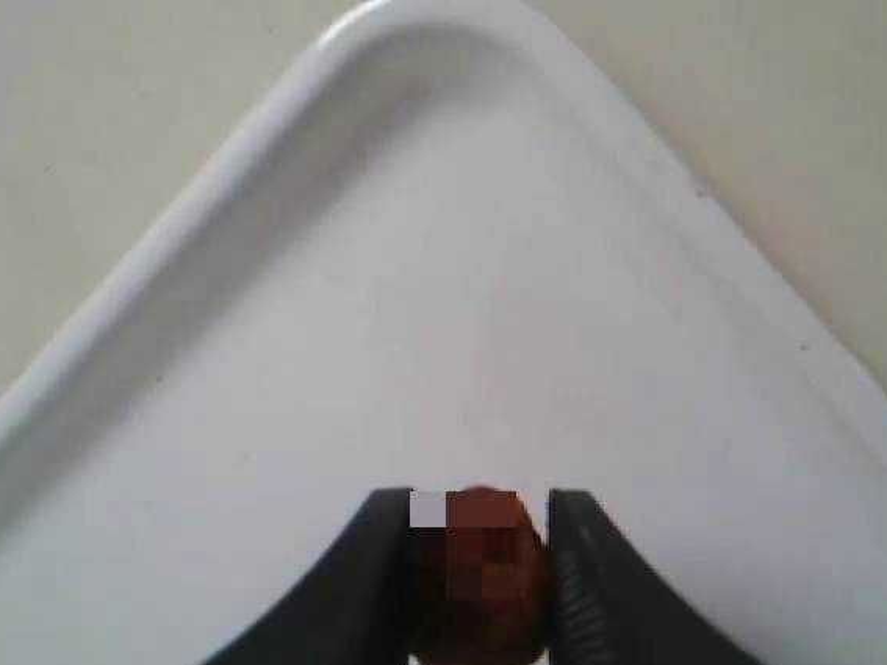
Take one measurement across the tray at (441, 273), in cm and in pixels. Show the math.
Actual size ≈ 17.3 cm
Edge pixels: (24, 374), (867, 374)
Apparent size = 867 − 24 = 843 px
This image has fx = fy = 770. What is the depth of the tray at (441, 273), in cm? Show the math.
Distance from the camera = focal length × actual size ÷ apparent size = 770 × 17.3 ÷ 843 = 15.8 cm
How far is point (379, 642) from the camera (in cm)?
8.6
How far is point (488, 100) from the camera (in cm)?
14.0
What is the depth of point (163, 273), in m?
0.161
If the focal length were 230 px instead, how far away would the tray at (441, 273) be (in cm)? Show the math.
Distance from the camera = focal length × actual size ÷ apparent size = 230 × 17.3 ÷ 843 = 4.7 cm
